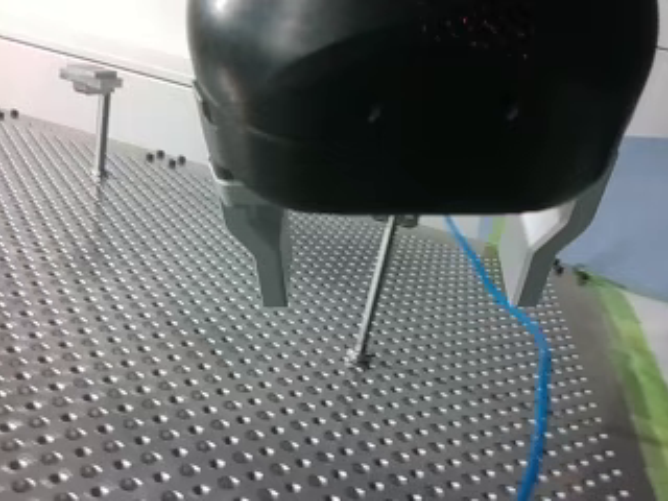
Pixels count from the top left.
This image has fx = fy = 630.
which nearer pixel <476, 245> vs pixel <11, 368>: Pixel <11, 368>
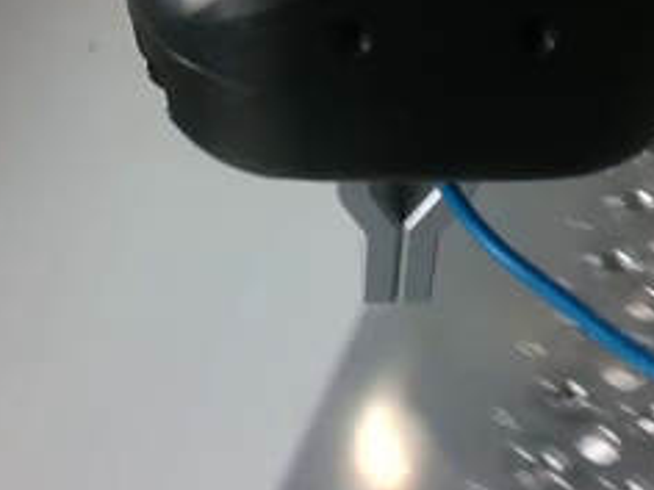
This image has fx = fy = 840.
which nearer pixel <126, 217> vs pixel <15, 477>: Pixel <15, 477>
